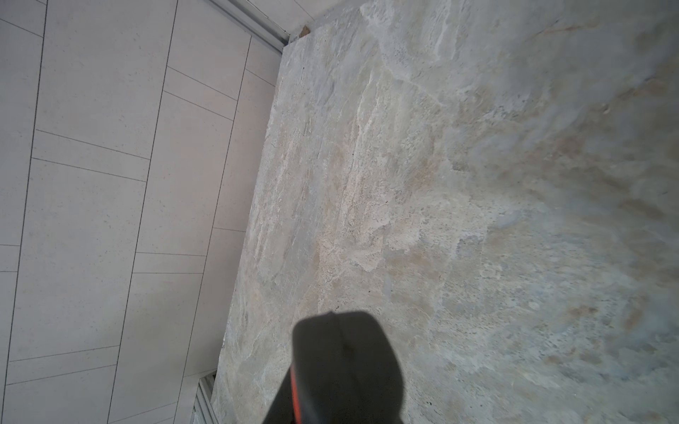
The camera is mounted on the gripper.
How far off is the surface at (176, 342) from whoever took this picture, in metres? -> About 0.531 m
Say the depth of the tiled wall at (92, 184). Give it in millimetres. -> About 383 mm
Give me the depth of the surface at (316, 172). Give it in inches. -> About 13.4 in
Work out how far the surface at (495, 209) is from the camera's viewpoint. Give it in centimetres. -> About 18.2 cm
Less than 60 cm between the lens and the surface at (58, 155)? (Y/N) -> Y
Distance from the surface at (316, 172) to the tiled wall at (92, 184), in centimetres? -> About 36.5 cm
